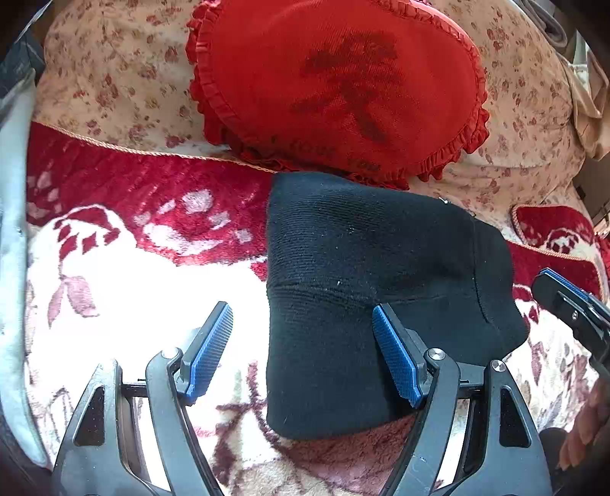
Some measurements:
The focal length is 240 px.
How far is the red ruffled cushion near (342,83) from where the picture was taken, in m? 0.191 m, roughly.
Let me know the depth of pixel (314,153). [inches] I'd estimate 10.0 in.
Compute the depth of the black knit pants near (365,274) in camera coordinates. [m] It's roughly 0.124 m from the lens.
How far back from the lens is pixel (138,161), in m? Pixel (138,161) sits about 0.216 m away.
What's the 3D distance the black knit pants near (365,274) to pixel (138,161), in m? About 0.275 m, straight-line.
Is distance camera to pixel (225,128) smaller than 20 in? yes
